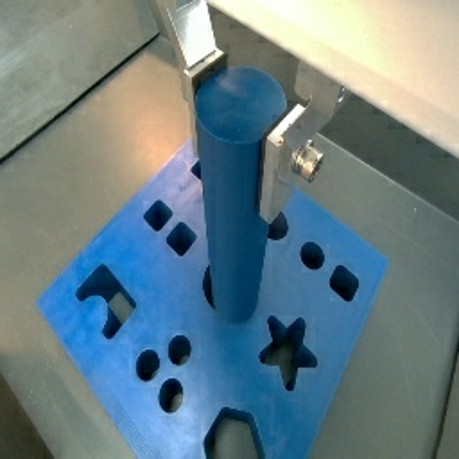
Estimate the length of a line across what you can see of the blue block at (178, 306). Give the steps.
Real span ≈ 24.1 cm
Edges: (74, 261), (340, 377)
Apparent span = √((340 − 74)² + (377 − 261)²) = 290 px
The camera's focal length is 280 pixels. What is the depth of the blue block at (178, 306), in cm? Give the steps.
Distance from the camera = focal length × real span / apparent span = 280 × 24.1 / 290 = 23.3 cm
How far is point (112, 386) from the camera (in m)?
0.212
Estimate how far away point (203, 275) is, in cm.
25.2
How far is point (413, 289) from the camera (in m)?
0.300
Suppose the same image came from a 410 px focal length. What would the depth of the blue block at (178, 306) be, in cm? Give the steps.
Distance from the camera = focal length × real span / apparent span = 410 × 24.1 / 290 = 34.1 cm
